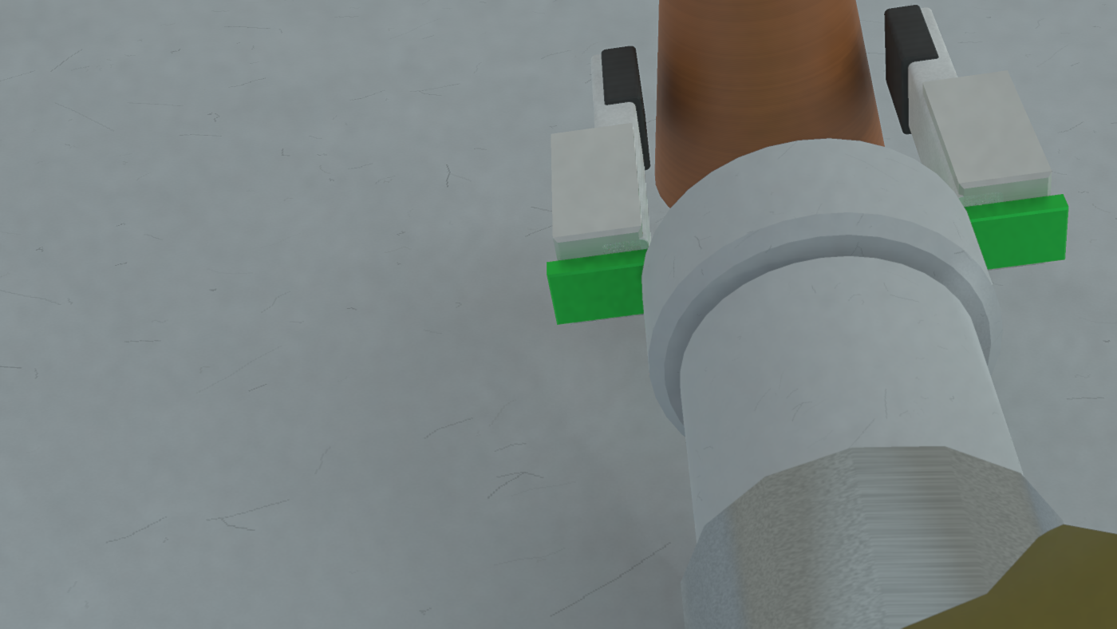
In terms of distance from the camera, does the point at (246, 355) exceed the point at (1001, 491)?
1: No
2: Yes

2

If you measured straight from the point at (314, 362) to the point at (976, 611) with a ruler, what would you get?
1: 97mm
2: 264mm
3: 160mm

2

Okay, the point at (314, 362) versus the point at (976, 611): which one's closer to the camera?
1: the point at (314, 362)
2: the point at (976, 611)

2

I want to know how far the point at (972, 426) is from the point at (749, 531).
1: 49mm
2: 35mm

1

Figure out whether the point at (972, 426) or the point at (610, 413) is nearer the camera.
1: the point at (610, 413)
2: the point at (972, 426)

2

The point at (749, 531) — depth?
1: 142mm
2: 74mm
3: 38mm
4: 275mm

4

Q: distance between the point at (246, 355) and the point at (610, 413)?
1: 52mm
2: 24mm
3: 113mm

3

